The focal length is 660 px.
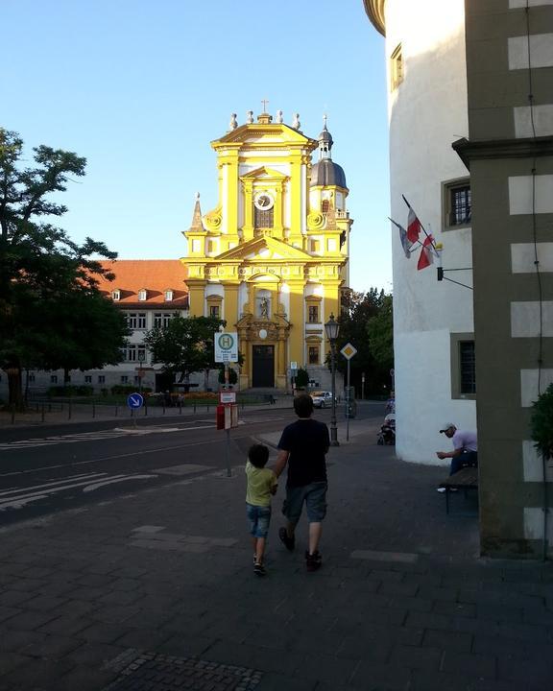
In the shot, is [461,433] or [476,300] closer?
[476,300]

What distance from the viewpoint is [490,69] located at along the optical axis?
7.33 metres

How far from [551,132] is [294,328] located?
62.8 meters

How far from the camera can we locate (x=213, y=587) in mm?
5984

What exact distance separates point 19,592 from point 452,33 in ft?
44.5

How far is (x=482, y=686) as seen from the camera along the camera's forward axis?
4.02m

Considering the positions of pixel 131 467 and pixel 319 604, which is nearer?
pixel 319 604

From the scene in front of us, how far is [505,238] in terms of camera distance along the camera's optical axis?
7.13 meters

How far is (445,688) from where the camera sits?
3996mm

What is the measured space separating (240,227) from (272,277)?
6.43 meters

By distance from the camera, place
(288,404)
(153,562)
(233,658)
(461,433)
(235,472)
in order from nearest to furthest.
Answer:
1. (233,658)
2. (153,562)
3. (461,433)
4. (235,472)
5. (288,404)

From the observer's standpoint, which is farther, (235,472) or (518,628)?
(235,472)

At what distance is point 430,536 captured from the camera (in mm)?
7965

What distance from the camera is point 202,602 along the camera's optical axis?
5582 millimetres

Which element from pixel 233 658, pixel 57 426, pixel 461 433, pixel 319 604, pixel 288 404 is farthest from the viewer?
pixel 288 404

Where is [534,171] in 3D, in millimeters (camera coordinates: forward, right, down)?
(7145, 2788, -1885)

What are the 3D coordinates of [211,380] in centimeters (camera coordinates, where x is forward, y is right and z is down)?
(6938, -681, 368)

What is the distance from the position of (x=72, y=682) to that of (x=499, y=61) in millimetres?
7203

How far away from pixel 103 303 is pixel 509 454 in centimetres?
3214

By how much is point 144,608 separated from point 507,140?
232 inches

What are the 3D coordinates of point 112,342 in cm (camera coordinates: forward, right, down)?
(3806, -943, -19)

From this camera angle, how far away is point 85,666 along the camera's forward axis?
14.3 feet

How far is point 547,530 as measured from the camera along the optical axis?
22.4 feet
